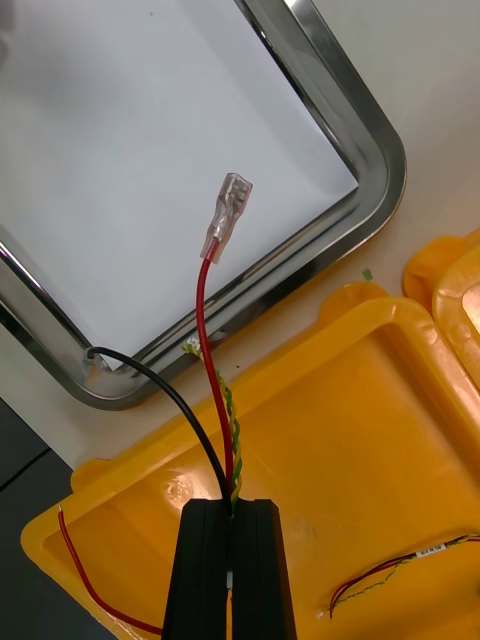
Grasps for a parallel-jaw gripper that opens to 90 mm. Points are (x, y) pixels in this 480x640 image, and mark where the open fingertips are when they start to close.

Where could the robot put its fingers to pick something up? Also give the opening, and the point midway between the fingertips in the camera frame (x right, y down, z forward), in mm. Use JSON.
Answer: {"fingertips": [[62, 395], [225, 364]], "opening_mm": 88, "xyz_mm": [-46, 31, 201]}

